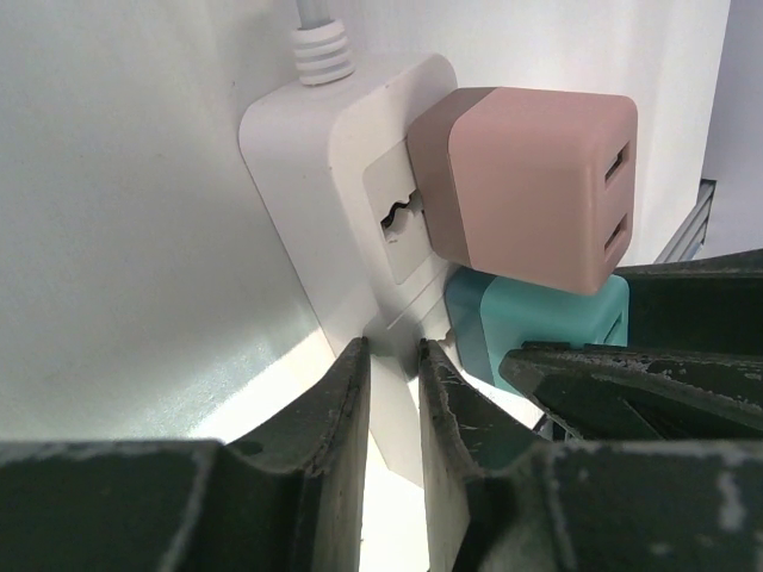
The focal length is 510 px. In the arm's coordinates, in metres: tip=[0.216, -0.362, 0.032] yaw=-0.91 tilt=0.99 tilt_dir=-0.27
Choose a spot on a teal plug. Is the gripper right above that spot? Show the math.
Teal plug: pixel (507, 312)
Going straight down, the gripper lands at: (336, 326)
Error right in the image ≈ 0.013 m
Error up in the image ≈ 0.015 m
Image right, in the arm's axes = (cos(yaw), sin(yaw)) = (cos(-0.91), sin(-0.91)) = (0.614, -0.790)
Image up, in the arm's axes = (-sin(yaw), cos(yaw)) = (0.790, 0.614)
Move = error right × image right + error up × image up = 0.013 × (0.614, -0.790) + 0.015 × (0.790, 0.614) = (0.020, -0.001) m
Goal = tip + move = (0.216, -0.362) + (0.020, -0.001) = (0.236, -0.363) m
Distance to move = √(0.020² + (-0.001)²) = 0.02002 m
Lined up (within 0.02 m)? 0.02002 ≥ 0.02, so no
